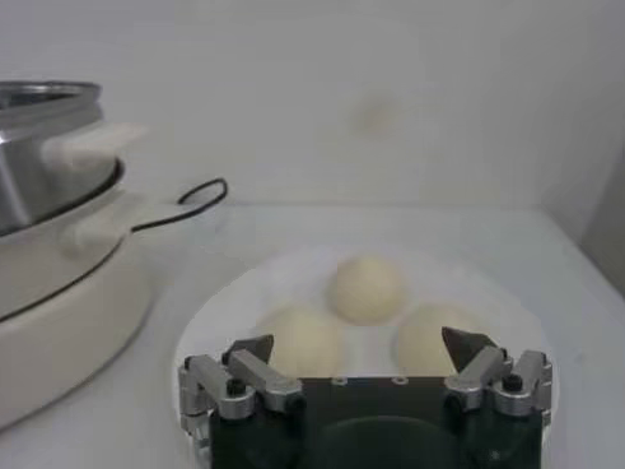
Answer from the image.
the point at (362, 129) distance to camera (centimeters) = 61.9
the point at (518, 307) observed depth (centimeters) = 40.8
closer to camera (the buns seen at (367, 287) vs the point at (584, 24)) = buns seen at (367, 287)
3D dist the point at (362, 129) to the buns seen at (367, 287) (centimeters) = 28.2
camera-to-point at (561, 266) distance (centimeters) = 50.4
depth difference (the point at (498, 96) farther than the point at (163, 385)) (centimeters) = 20.6
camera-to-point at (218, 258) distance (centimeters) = 57.3
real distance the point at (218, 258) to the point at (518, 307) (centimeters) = 37.5
